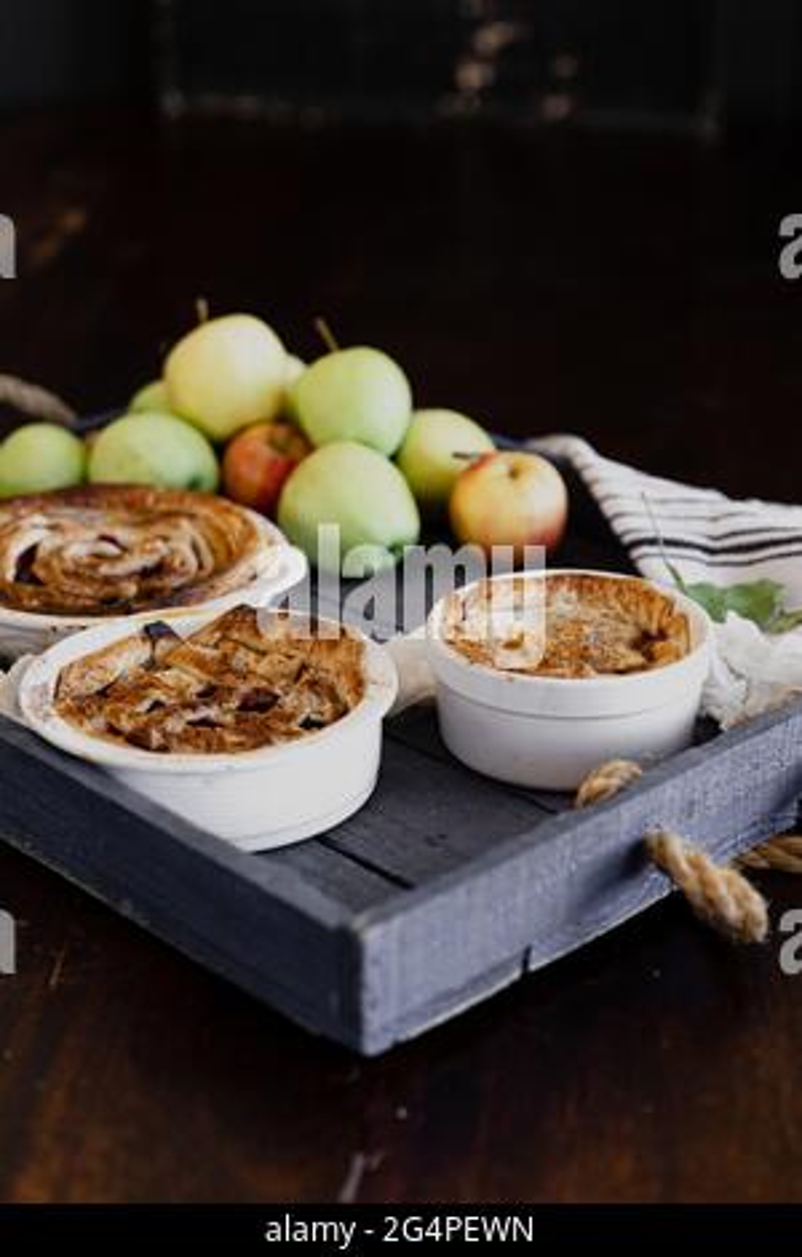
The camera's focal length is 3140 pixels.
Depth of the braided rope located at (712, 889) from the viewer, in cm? 133.3 centimetres
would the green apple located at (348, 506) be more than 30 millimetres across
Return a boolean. True
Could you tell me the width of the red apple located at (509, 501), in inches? 2.4 inches
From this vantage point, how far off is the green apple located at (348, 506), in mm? 1670 millimetres
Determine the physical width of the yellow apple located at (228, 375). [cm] 7.0 centimetres
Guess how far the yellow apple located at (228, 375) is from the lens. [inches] 69.7 inches
